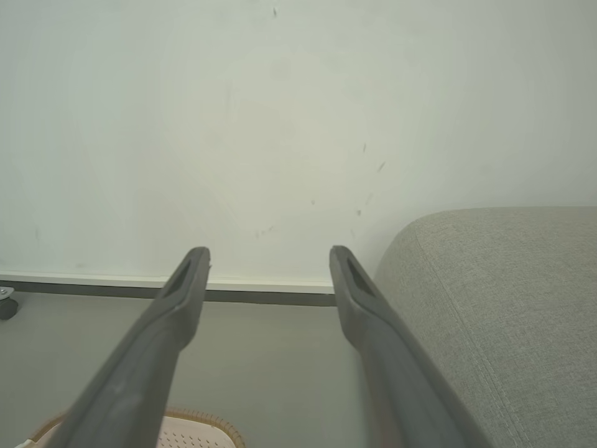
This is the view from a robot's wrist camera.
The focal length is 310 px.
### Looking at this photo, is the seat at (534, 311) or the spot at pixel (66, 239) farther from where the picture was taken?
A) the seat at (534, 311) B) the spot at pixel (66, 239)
B

